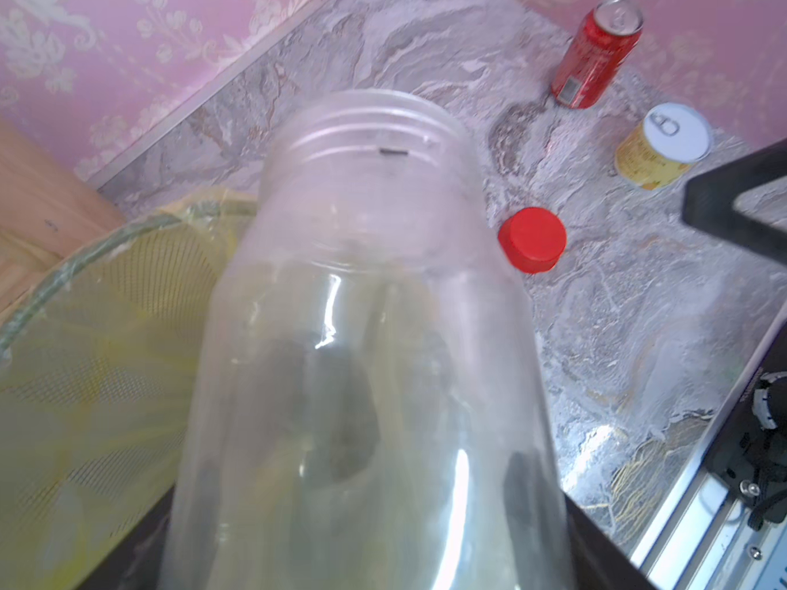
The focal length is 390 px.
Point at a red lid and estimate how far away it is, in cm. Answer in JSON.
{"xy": [533, 233], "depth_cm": 44.4}
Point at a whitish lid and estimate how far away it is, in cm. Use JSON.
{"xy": [675, 127], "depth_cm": 44.5}
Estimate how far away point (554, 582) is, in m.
0.06
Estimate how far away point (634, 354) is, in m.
0.42
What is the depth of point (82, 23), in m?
0.42
